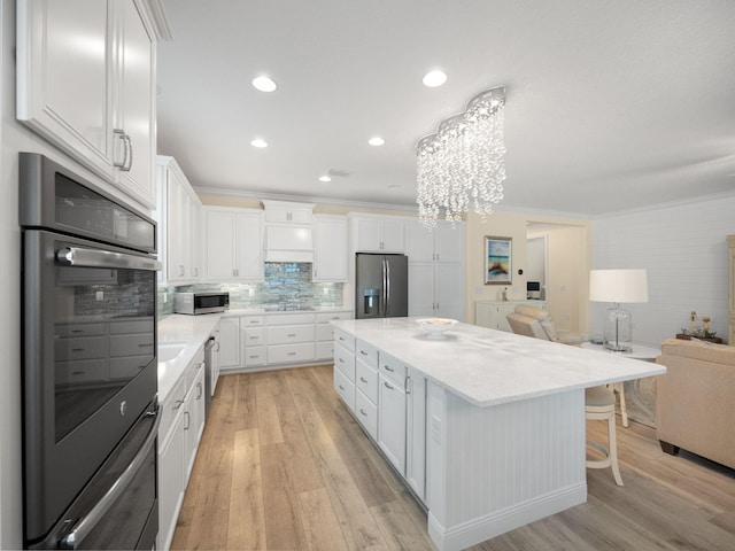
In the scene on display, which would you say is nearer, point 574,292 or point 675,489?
point 675,489

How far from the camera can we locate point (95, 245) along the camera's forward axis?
782 mm

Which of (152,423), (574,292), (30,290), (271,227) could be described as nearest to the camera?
(30,290)

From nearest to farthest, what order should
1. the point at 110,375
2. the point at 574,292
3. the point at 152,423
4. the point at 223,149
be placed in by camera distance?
the point at 110,375 < the point at 152,423 < the point at 223,149 < the point at 574,292

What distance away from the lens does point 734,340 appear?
4504 mm

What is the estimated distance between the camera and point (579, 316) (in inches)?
264

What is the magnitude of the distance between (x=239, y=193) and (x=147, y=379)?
4126 mm

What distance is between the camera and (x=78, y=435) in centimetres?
71

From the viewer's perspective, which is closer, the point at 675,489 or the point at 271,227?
the point at 675,489

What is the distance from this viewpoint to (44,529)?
61cm

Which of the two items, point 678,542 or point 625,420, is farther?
point 625,420

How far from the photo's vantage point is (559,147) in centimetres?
315

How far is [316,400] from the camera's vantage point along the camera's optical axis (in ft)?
11.4

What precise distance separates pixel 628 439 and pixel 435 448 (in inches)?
85.4

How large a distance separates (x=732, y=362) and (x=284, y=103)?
3525 mm

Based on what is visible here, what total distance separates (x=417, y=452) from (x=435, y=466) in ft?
0.69

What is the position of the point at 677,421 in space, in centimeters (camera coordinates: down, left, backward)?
(109, -229, -236)

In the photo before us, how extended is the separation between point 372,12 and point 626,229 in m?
6.80

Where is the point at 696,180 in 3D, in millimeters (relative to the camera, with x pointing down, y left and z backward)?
(-1251, -4346, -4207)

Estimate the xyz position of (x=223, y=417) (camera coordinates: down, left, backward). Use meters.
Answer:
(1.36, 1.38, -3.06)

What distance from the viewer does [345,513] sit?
182 cm

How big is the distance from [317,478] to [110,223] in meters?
2.00

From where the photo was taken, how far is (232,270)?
4.54 metres
